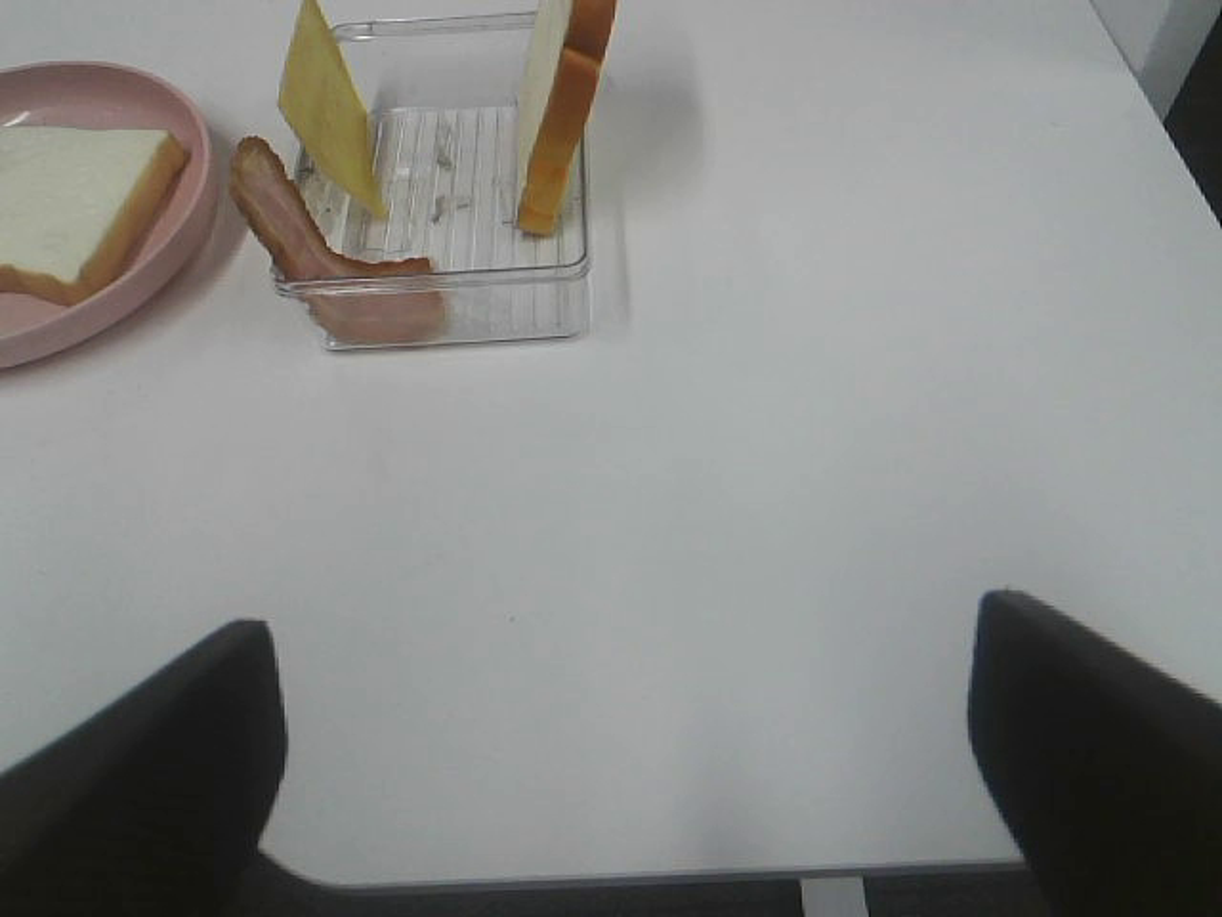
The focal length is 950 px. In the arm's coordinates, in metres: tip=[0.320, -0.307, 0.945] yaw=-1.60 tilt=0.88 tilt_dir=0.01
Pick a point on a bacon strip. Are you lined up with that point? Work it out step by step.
Bacon strip: at (264, 195)
Spot straight below the gripper: (624, 851)
Gap right in the image ~ -0.142 m
Gap up in the image ~ 0.239 m
Image right, in the arm's axes = (cos(yaw), sin(yaw)) = (cos(-1.60), sin(-1.60)) = (-0.029, -1.000)
Image up, in the arm's axes = (-sin(yaw), cos(yaw)) = (1.000, -0.029)
Move = gap right * image right + gap up * image up = -0.142 * (-0.029, -1.000) + 0.239 * (1.000, -0.029) = (0.243, 0.135) m
New position = tip + move = (0.320, -0.307) + (0.243, 0.135) = (0.563, -0.172) m
Distance to move = sqrt(0.243**2 + 0.135**2) = 0.278 m
Lined up (within 0.02 m)? 0.278 >= 0.02, so no
